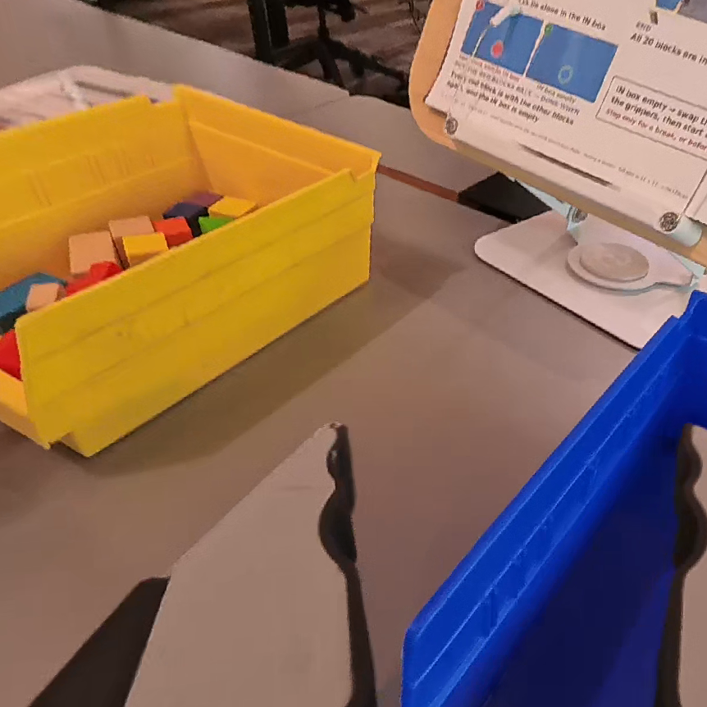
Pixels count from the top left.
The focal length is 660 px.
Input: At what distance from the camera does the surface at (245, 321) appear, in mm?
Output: 497mm
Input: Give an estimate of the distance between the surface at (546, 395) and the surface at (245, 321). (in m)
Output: 0.214m
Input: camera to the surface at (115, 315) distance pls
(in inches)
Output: 16.3in
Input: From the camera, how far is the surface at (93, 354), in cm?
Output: 41.3cm
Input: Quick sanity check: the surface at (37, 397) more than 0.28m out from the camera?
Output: yes
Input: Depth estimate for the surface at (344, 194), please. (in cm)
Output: 52.1cm
